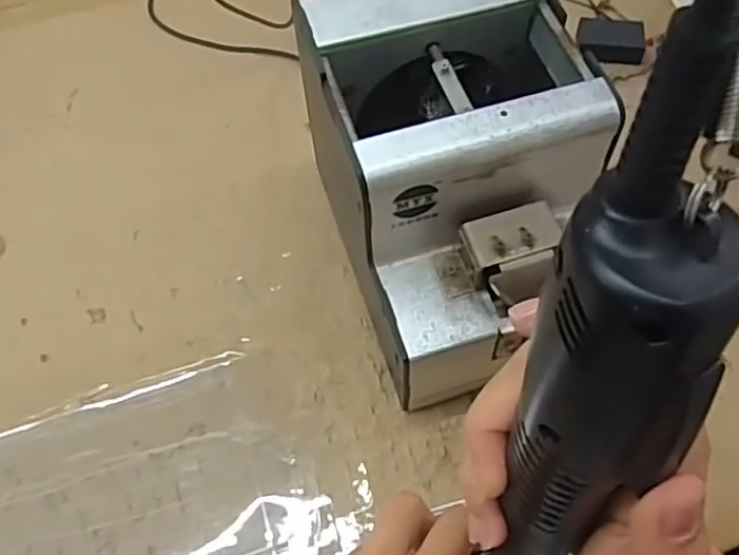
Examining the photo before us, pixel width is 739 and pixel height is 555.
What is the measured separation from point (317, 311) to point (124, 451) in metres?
0.130

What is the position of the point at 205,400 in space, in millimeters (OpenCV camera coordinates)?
(-92, 69, 396)

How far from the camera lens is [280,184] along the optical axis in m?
0.463

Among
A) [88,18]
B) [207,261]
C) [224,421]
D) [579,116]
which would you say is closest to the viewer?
[579,116]

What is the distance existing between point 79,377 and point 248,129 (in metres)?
0.199

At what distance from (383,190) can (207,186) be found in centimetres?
21.0

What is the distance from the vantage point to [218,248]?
444 millimetres

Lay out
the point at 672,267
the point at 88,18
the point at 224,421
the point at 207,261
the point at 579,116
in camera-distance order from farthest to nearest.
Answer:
the point at 88,18, the point at 207,261, the point at 224,421, the point at 579,116, the point at 672,267

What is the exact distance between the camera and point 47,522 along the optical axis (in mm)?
366

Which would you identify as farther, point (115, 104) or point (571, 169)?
point (115, 104)

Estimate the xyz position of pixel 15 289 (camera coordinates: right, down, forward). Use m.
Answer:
(-0.216, 0.007, 0.436)

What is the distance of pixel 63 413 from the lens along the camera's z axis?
396 mm

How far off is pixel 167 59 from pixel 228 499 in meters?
0.331

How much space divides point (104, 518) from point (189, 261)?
0.512ft

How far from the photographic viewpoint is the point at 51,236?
0.460 meters

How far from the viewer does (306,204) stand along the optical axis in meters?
0.452

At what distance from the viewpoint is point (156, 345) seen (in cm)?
41.1

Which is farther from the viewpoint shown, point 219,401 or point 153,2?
point 153,2

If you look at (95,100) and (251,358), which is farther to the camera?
(95,100)

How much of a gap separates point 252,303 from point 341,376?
0.073m

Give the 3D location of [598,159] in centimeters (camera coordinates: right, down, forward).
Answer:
(11.1, -5.7, 32.6)

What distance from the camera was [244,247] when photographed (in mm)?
443

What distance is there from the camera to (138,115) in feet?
1.653
